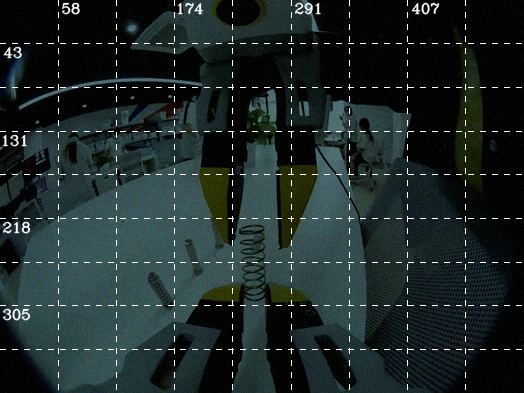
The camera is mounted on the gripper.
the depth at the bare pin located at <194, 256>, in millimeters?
about 224 millimetres

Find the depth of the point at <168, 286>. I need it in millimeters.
about 210 millimetres

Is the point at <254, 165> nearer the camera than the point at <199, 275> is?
no

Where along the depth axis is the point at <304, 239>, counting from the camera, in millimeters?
about 305 millimetres

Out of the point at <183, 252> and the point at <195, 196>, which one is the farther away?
the point at <195, 196>

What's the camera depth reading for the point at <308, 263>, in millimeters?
about 248 millimetres

